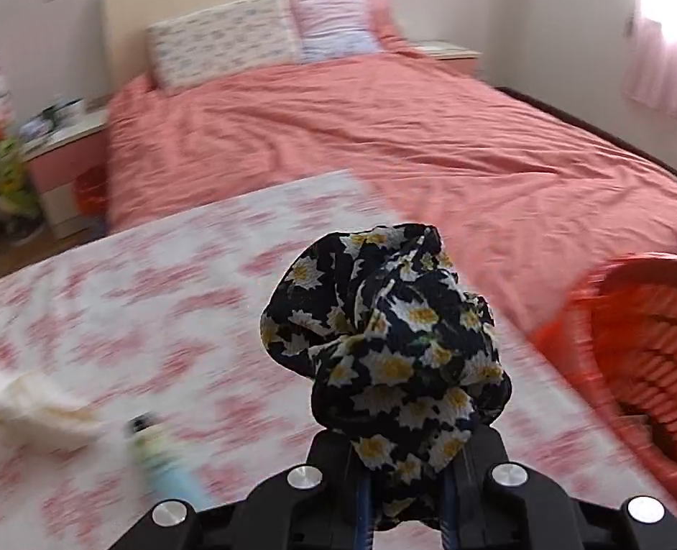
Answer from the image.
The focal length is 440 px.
**Question:** Locate a tube and estimate the distance from the camera (m).
**Answer:** [162, 454], 0.224 m

**Question:** Do you have the dark daisy-print scrunchie in sight? Write 1 for yes and 0 for no.
**Answer:** 1

**Question:** What's the as-the-crow-flies distance from the surface at [83, 229] to the surface at [619, 30]? Reply in plain English.
**Answer:** The surface at [83, 229] and the surface at [619, 30] sit about 3.083 m from each other.

